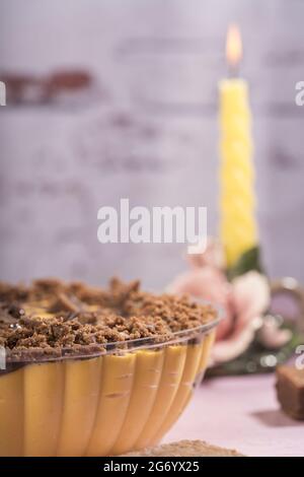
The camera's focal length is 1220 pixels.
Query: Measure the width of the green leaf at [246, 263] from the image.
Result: around 1.7 centimetres
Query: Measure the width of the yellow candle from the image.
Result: around 2.3 centimetres
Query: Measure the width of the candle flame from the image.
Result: around 1.1 centimetres
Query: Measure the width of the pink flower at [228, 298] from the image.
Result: around 7.0 centimetres
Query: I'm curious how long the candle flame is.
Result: around 2.9 centimetres
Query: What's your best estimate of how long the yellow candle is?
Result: around 15.4 centimetres
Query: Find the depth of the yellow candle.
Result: around 88.0 centimetres
